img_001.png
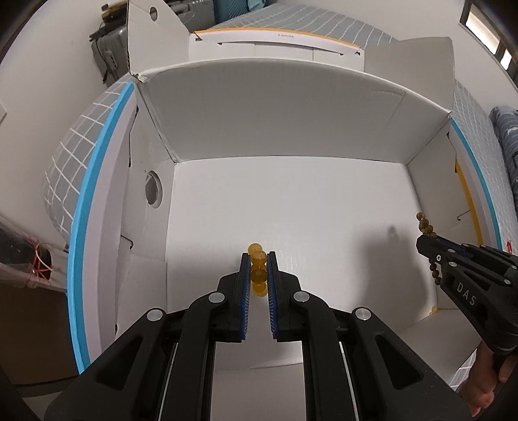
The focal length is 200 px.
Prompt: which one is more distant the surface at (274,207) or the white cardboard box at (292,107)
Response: surface at (274,207)

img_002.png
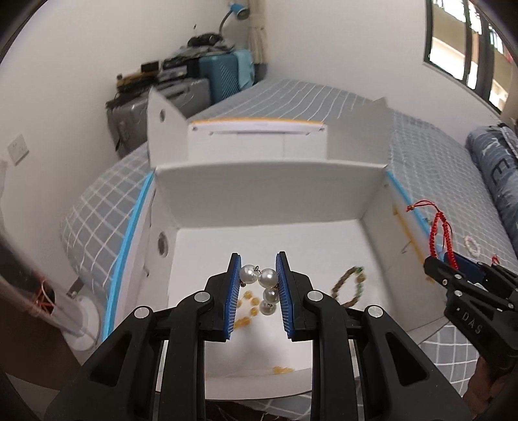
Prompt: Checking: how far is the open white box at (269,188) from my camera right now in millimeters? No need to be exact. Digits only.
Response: 266

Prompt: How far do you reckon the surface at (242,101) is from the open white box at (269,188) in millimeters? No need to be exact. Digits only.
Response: 723

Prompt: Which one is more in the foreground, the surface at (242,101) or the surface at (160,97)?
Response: surface at (160,97)

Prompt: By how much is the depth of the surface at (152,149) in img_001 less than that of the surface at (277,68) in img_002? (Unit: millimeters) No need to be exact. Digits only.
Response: 891

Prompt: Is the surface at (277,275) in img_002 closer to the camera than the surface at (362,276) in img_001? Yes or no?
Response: yes

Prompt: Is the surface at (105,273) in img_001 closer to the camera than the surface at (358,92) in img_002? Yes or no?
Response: yes

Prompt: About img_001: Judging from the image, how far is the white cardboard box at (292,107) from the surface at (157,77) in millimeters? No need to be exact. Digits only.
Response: 115

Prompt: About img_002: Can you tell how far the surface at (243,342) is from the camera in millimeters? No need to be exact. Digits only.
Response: 201

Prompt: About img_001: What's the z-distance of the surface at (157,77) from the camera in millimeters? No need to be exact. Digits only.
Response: 110

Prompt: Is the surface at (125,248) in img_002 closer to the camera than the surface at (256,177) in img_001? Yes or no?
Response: yes

